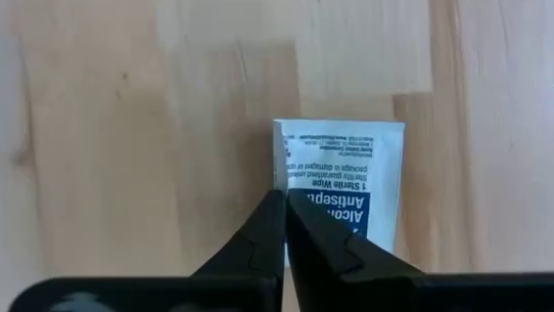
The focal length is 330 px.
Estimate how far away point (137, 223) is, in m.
0.11
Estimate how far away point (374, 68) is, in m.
0.11
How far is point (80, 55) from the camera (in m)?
0.10
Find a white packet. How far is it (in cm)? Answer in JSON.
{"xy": [337, 157], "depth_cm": 10.5}
